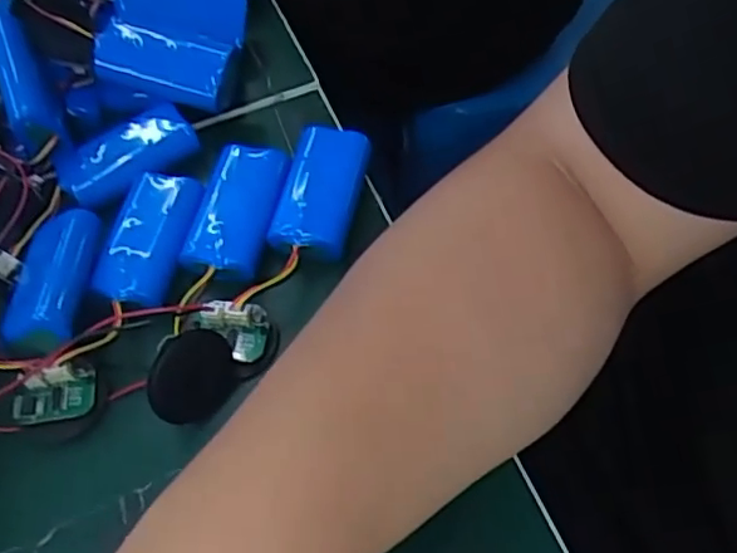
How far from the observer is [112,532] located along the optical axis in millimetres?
275

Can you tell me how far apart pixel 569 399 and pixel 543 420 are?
13 mm

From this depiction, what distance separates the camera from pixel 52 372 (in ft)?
0.957

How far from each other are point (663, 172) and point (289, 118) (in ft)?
0.669

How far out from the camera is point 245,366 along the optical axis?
30.0 cm

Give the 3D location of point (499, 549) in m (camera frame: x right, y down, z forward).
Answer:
(0.047, 0.099, 0.261)

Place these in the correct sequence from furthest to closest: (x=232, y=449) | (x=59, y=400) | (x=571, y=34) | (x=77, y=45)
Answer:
1. (x=571, y=34)
2. (x=77, y=45)
3. (x=59, y=400)
4. (x=232, y=449)

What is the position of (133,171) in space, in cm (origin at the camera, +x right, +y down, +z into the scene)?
(-11.3, -5.1, 34.7)

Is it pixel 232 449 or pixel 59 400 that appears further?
pixel 59 400

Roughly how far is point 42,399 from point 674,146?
0.259 metres

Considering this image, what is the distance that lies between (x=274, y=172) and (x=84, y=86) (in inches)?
4.36

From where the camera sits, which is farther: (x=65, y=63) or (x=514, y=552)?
(x=65, y=63)

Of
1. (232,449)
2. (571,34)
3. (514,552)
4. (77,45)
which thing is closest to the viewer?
(232,449)

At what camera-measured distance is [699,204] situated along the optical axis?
25.1 cm

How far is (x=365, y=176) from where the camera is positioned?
353mm

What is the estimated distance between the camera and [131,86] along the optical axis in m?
0.366

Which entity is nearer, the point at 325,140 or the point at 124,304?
the point at 124,304

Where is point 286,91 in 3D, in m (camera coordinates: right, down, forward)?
(-0.044, -0.100, 0.388)

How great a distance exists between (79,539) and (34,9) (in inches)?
10.03

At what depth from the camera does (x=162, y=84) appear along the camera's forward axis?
0.364 metres

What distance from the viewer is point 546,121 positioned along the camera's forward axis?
0.282m

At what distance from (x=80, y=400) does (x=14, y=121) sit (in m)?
0.132

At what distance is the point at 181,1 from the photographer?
0.393 m
